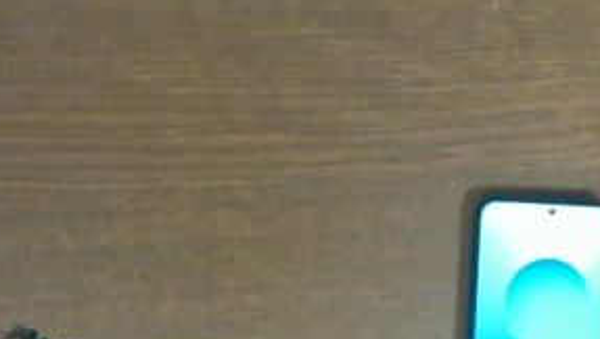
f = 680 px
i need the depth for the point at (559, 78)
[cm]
Around 33.1 cm

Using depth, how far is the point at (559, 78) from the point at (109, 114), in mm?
Around 218 mm

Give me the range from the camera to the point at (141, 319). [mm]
Around 323 mm

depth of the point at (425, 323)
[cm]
Around 32.5 cm

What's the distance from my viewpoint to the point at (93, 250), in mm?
Around 324 mm

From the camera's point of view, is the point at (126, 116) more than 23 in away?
No

